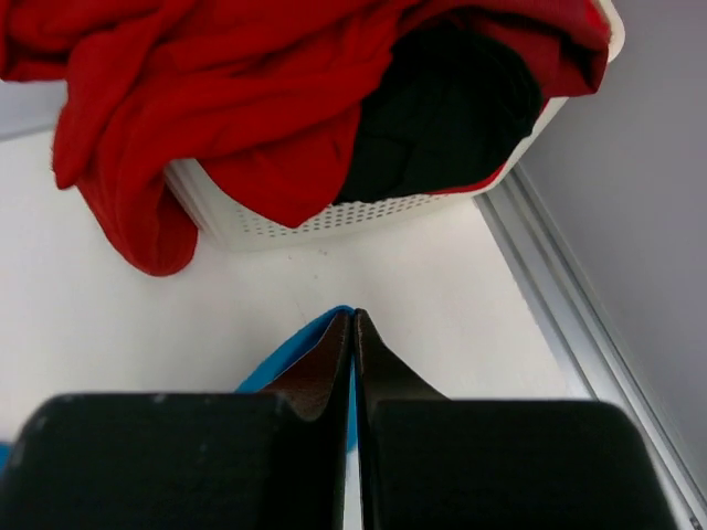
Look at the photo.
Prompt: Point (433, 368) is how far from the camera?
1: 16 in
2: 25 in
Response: 1: 16 in

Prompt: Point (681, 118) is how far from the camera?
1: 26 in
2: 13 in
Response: 2: 13 in

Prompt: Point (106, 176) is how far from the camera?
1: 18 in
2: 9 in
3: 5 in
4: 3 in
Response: 2: 9 in

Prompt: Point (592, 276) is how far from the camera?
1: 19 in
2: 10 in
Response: 1: 19 in

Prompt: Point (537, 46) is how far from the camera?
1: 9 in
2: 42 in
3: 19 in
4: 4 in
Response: 1: 9 in

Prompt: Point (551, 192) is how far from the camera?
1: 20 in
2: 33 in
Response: 1: 20 in

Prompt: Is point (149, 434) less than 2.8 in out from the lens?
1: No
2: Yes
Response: 2: Yes

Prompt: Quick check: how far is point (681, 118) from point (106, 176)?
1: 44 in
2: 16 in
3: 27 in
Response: 2: 16 in

